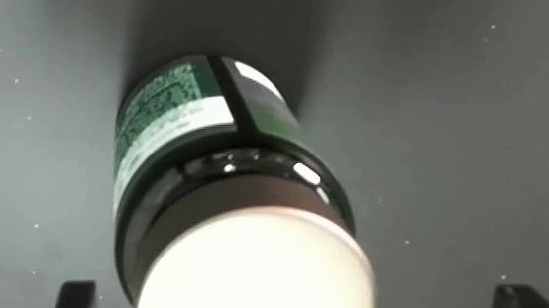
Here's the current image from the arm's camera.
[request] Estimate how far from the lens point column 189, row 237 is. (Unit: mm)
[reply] ~158 mm
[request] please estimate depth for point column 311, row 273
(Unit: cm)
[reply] ~16.3 cm
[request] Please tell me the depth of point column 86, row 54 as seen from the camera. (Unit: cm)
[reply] ~25.3 cm
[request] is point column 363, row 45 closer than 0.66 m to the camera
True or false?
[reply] true
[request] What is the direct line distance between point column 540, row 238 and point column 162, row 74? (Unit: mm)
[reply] ~175 mm
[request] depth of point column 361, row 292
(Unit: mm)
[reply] ~167 mm
